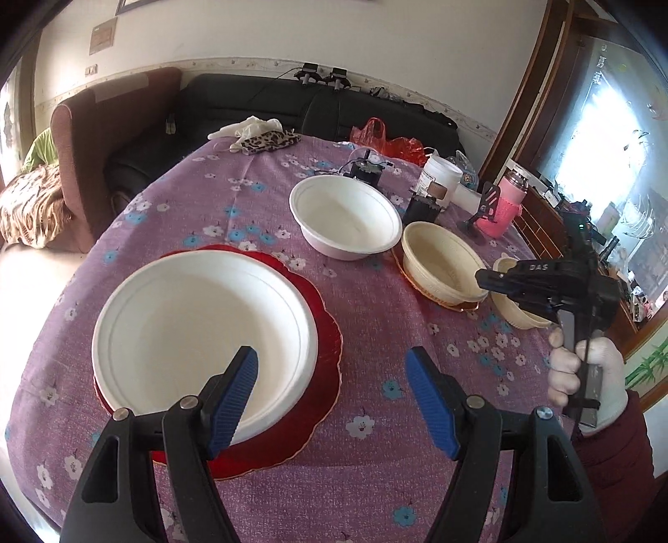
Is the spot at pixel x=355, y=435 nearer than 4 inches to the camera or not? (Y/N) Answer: N
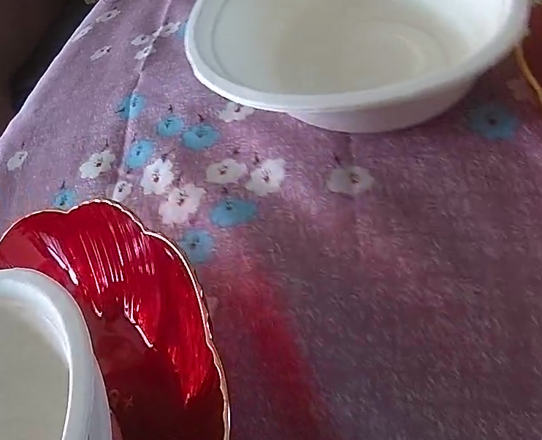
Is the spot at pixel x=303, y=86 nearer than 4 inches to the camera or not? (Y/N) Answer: N
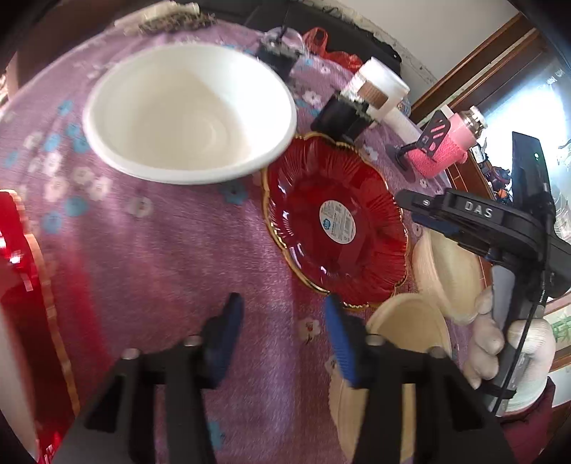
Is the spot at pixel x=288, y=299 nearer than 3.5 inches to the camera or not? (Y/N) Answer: N
